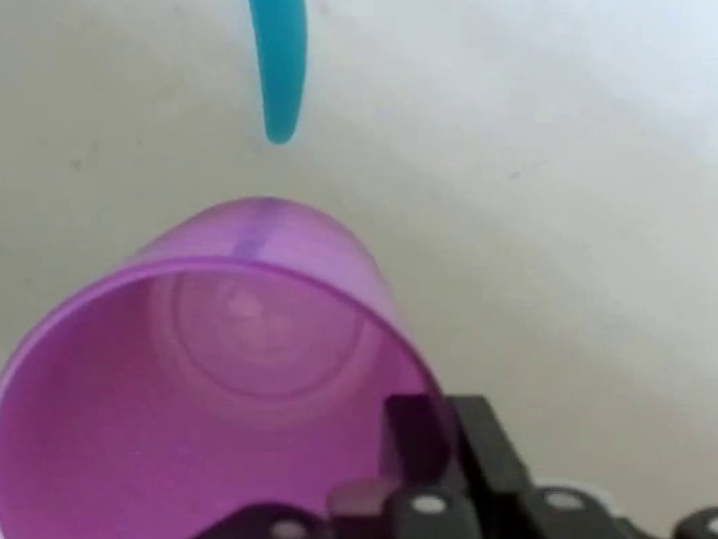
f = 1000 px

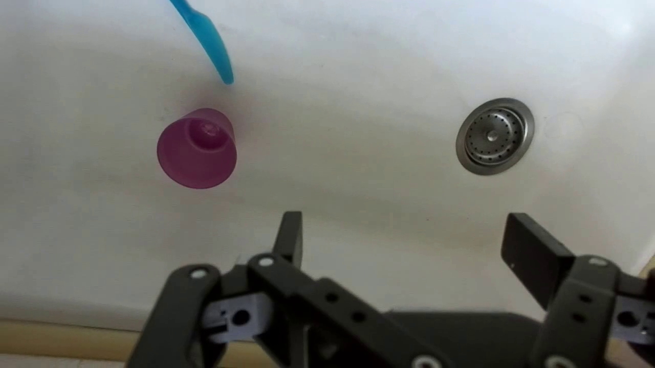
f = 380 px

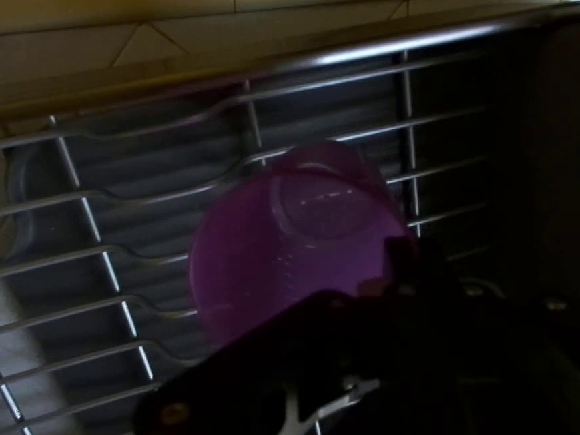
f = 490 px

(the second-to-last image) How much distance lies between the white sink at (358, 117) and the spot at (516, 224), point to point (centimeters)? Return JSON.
{"answer_cm": 33.7}
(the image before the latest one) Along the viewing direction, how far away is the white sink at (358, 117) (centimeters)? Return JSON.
{"answer_cm": 46.9}
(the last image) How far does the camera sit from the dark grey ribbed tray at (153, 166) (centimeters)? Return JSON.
{"answer_cm": 25.6}
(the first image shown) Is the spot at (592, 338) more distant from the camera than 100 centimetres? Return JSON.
{"answer": false}
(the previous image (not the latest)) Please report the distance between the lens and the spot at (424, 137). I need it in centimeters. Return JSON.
{"answer_cm": 49.3}
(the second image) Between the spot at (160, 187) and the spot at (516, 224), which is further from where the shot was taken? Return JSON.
{"answer": "spot at (160, 187)"}
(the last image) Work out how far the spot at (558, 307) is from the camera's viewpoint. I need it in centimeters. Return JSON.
{"answer_cm": 11.4}
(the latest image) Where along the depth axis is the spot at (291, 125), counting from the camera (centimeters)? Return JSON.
{"answer_cm": 26.2}
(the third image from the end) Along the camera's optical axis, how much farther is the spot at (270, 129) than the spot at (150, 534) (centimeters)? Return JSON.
{"answer_cm": 24.8}
